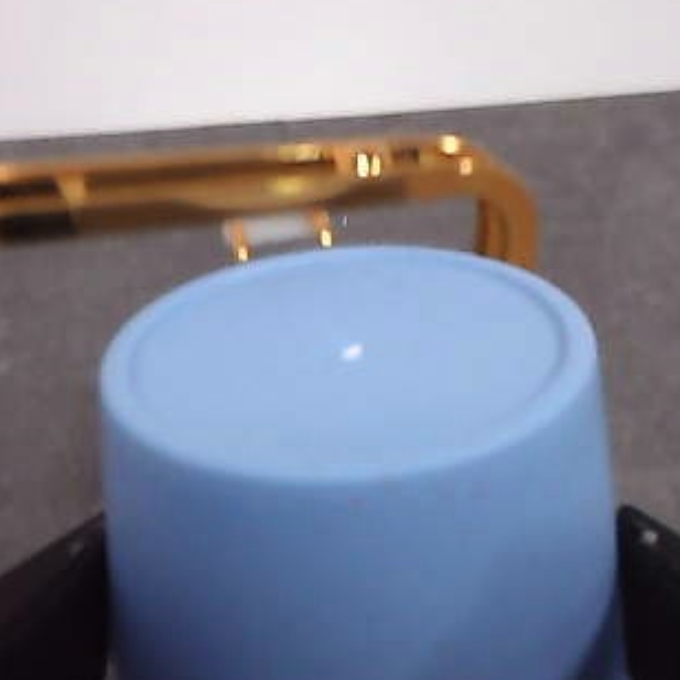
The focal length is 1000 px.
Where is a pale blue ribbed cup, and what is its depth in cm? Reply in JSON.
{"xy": [360, 493], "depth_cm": 9.2}
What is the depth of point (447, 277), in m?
0.122
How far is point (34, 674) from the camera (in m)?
0.103
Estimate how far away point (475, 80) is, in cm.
63.0
